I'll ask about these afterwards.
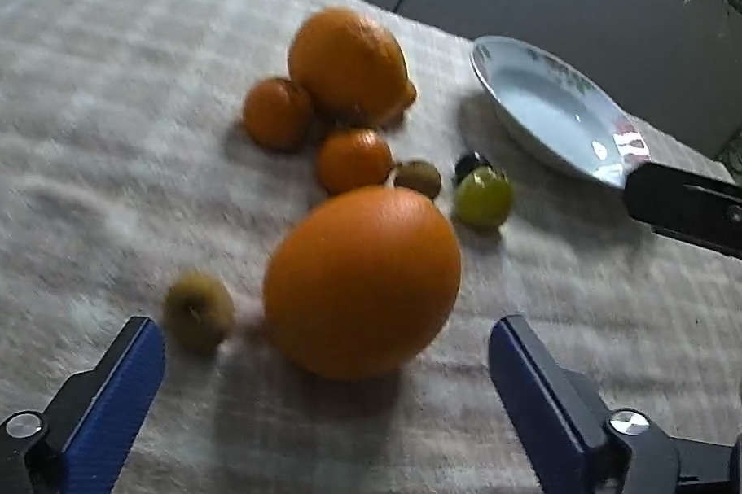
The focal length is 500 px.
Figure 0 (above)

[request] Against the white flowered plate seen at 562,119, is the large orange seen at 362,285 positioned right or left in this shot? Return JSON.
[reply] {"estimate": "left"}
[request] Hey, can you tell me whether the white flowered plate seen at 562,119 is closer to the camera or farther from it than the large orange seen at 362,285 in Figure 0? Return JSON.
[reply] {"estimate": "farther"}
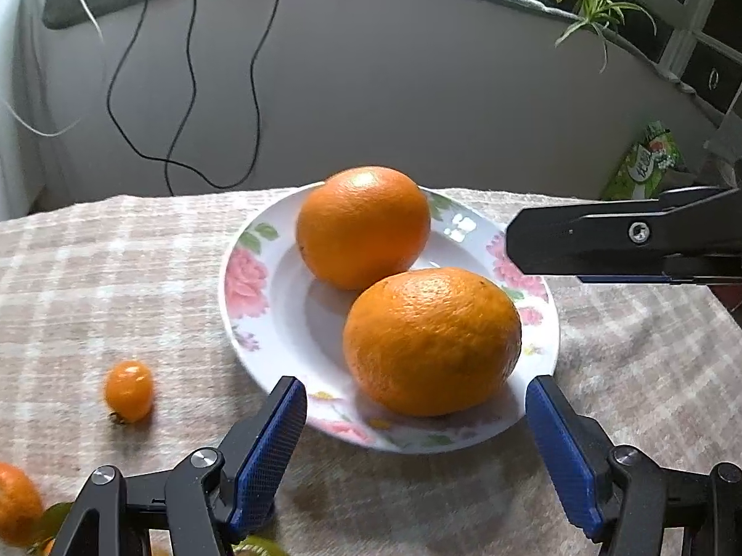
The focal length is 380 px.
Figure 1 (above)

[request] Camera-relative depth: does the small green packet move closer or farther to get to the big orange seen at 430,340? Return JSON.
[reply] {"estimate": "closer"}
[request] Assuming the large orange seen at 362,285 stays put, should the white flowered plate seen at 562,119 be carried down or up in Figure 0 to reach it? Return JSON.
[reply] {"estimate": "down"}
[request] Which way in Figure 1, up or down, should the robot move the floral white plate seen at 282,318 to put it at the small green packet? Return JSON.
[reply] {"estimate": "up"}
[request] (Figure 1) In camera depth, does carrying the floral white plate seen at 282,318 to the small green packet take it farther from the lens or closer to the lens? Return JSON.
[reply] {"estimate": "farther"}
